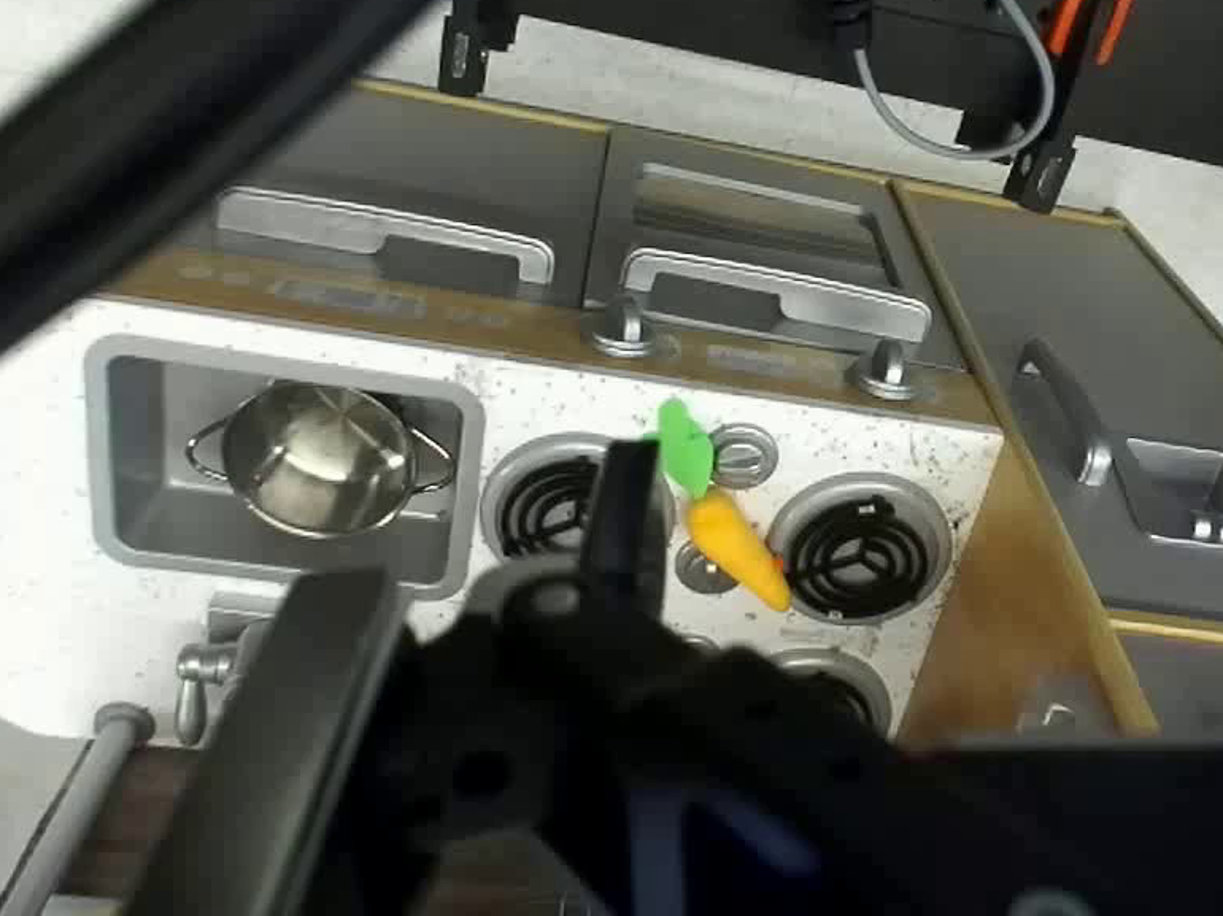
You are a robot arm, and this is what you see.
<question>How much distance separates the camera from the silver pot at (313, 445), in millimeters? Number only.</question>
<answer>811</answer>
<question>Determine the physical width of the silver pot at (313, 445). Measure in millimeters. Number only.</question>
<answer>129</answer>
